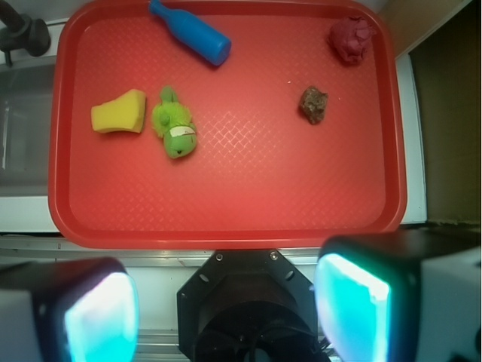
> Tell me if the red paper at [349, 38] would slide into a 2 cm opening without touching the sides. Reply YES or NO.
NO
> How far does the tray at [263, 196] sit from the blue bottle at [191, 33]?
20.5 cm
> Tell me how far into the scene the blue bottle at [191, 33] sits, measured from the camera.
27.8 cm
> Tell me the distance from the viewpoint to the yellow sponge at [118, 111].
27.8 cm
